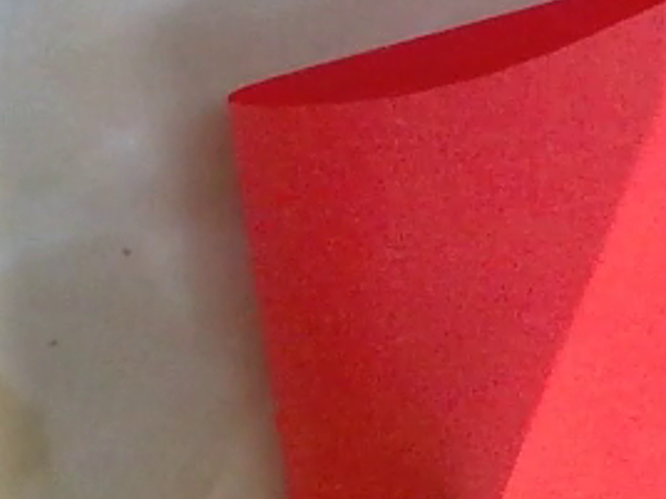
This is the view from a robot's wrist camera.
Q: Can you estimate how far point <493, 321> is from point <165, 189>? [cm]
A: 3.6 cm
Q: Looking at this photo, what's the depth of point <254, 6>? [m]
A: 0.082 m
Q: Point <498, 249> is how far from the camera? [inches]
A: 3.8 in
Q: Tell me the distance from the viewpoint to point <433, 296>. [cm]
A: 9.3 cm
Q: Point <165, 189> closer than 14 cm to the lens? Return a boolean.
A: True
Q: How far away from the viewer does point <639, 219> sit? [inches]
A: 4.2 in
